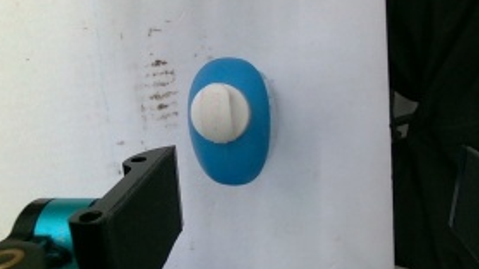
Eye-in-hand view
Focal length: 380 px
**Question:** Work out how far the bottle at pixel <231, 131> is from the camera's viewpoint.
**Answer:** That's 21.0 cm.

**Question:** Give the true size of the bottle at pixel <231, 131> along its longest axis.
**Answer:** I'd put the bottle at pixel <231, 131> at 8.3 cm.

